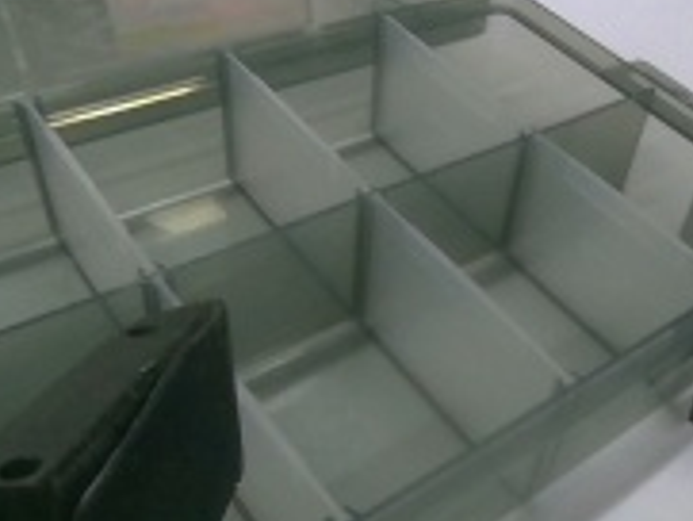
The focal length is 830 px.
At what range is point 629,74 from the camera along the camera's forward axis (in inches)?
9.07

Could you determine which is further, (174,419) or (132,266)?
(132,266)

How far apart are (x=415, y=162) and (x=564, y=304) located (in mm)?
65

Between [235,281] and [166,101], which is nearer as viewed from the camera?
[235,281]

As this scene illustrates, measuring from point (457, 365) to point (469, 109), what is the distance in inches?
3.01

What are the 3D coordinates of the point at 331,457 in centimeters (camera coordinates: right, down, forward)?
(-0.3, 4.3, 18.1)

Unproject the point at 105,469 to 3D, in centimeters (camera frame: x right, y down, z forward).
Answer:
(-1.8, 1.6, 6.7)

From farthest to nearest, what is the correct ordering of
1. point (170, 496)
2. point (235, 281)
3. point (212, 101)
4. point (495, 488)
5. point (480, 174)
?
point (212, 101)
point (480, 174)
point (235, 281)
point (495, 488)
point (170, 496)

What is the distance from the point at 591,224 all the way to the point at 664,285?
2.4cm

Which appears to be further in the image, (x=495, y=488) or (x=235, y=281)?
(x=235, y=281)

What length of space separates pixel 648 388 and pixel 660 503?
0.028 m

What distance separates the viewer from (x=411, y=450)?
0.599 ft

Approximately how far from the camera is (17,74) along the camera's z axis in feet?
0.906

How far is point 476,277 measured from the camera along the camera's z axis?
22.1cm

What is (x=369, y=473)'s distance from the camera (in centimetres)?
17.8

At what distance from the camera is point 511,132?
0.208 meters

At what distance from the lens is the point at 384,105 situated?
25.4 cm

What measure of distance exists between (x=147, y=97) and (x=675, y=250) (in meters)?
0.130

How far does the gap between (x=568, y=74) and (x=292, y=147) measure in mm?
96

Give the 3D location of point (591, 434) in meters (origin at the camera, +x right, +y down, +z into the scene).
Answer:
(0.051, 0.036, 0.167)

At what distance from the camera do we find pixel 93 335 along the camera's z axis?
0.155m

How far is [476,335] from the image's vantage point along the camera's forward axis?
0.165 metres

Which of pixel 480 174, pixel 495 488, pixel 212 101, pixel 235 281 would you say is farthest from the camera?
pixel 212 101
